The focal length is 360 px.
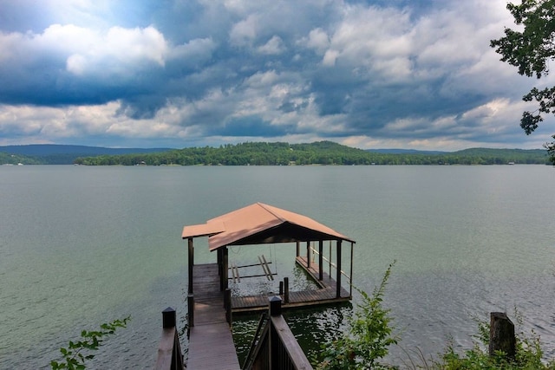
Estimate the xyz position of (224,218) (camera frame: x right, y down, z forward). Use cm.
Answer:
(-259, 164, 1730)

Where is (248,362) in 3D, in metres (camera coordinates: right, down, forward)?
(-0.65, 4.00, 8.01)

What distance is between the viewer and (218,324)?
1075 centimetres

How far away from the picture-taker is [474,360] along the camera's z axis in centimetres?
551

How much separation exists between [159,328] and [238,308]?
2726 millimetres

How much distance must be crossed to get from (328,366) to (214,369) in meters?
4.66

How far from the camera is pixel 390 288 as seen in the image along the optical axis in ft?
53.2

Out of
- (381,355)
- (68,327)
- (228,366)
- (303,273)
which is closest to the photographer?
(381,355)

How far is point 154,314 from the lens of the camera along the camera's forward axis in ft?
44.3

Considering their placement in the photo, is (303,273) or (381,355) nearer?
(381,355)

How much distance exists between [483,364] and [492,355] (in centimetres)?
107

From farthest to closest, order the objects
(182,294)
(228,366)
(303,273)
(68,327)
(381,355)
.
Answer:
(303,273)
(182,294)
(68,327)
(228,366)
(381,355)

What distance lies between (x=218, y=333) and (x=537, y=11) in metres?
14.7

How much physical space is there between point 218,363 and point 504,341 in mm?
6090

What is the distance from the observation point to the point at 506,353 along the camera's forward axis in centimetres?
597

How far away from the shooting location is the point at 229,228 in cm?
1448

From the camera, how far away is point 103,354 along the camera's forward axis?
416 inches

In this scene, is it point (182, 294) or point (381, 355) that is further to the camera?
point (182, 294)

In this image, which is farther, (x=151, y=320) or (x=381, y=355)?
(x=151, y=320)

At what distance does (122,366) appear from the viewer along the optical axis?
32.8 ft

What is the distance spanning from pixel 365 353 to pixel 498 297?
530 inches

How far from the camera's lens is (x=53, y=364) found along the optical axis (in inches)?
113

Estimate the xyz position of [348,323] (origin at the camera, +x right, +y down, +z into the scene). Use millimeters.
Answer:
(2485, 4878, 12508)
